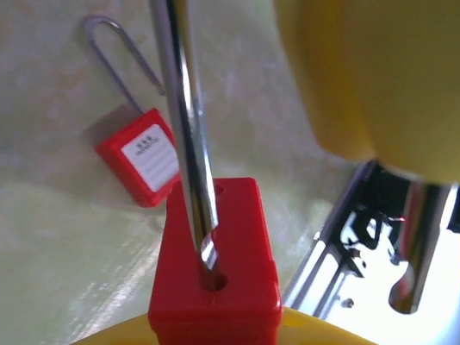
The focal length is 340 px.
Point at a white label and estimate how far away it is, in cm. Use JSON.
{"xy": [150, 152], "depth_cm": 19.1}
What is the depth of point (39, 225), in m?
0.175
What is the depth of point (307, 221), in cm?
30.6
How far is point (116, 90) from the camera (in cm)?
20.2
